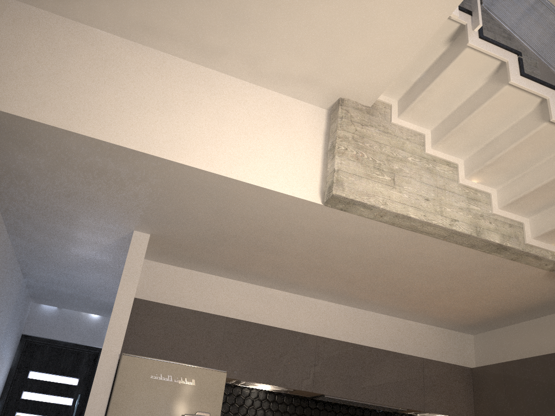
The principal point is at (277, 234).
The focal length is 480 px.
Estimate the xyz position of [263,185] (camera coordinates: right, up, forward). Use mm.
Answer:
(-92, 325, 3191)

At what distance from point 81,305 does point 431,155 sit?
5.07 meters

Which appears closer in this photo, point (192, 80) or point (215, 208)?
point (192, 80)

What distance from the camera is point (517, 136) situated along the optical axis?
10.5 ft

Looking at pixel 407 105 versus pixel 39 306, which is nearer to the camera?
pixel 407 105

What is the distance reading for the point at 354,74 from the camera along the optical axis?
3.29 metres

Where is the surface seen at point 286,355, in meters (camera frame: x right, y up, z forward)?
(0.08, -1.11, 4.42)

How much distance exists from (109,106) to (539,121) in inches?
107

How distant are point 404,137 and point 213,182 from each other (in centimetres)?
147

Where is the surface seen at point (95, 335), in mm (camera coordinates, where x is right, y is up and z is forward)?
(-2587, -1436, 6807)

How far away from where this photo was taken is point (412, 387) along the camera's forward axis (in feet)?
15.6

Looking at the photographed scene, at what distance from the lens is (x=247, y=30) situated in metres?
3.06

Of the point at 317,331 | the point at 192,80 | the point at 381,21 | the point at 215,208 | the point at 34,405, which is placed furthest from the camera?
the point at 34,405

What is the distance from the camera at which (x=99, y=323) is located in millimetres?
6890

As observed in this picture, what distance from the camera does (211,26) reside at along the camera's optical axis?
3059 millimetres

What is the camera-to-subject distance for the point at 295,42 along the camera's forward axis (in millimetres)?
3101

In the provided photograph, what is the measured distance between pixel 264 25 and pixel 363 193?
4.10 ft

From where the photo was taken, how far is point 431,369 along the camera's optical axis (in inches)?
194

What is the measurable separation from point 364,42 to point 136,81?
4.89 ft

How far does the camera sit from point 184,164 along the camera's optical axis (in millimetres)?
3039

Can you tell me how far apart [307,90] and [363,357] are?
8.64 ft

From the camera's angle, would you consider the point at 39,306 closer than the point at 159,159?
No

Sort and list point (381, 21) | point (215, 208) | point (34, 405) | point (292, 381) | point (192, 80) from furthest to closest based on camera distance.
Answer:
1. point (34, 405)
2. point (292, 381)
3. point (215, 208)
4. point (192, 80)
5. point (381, 21)
